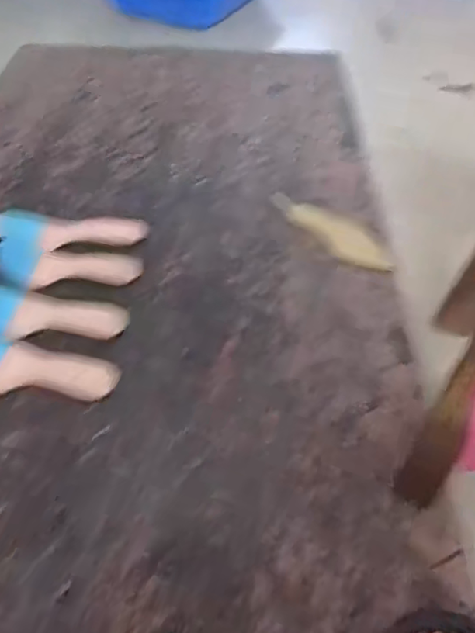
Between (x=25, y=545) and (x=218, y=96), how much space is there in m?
1.05

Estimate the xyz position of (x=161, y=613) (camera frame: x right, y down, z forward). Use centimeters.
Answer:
(-7.8, 29.8, 71.7)

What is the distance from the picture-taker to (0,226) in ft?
3.29

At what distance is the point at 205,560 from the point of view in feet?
2.44

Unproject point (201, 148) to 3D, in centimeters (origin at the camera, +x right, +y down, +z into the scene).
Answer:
(-7.8, -36.8, 123.0)

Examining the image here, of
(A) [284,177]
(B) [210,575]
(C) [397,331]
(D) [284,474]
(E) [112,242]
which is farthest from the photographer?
(A) [284,177]

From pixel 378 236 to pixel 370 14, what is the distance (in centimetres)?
111.5

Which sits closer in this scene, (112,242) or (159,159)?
(112,242)

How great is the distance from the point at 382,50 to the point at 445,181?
0.97 meters

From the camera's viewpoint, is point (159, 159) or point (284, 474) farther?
point (159, 159)

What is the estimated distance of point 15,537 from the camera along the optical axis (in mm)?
766

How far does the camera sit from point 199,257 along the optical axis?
1.04 m

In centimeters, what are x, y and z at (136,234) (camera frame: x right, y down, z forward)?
(-18.0, -15.5, 106.3)

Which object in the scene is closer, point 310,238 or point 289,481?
point 289,481

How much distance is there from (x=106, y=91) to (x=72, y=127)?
0.16 m

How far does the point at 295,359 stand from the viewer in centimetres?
91.8

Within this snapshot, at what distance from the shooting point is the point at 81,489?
0.79 metres

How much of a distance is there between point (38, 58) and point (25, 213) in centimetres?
63.3

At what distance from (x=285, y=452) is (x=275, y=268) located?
32.0 cm

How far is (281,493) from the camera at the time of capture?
2.604 feet

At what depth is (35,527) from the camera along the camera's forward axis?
2.530ft

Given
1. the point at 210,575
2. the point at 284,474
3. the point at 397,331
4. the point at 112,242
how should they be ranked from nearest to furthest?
the point at 210,575 < the point at 284,474 < the point at 397,331 < the point at 112,242

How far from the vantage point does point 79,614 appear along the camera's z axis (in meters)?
0.72
